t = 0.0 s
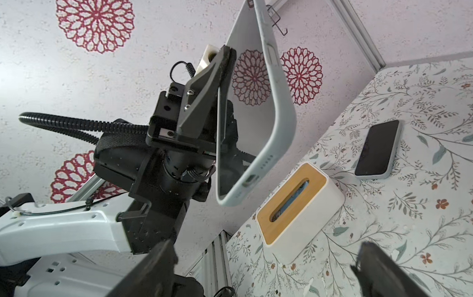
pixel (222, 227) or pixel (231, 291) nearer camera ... pixel (231, 291)
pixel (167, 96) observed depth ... 243 mm
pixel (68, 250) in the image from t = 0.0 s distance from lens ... 350 mm
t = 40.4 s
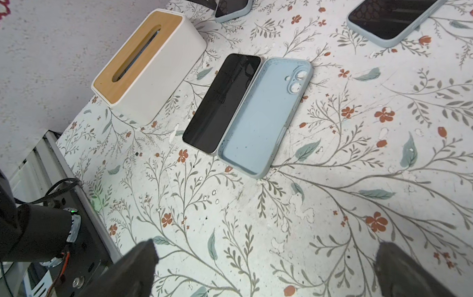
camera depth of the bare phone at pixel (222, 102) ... 327 mm
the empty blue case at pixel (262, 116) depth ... 288 mm
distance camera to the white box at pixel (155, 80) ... 381 mm
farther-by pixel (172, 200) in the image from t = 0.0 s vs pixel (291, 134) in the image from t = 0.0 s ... 208 mm
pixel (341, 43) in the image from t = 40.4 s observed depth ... 270 mm
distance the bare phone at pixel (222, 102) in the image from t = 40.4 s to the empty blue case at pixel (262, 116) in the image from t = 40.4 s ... 70 mm
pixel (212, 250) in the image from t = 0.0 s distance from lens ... 748 mm
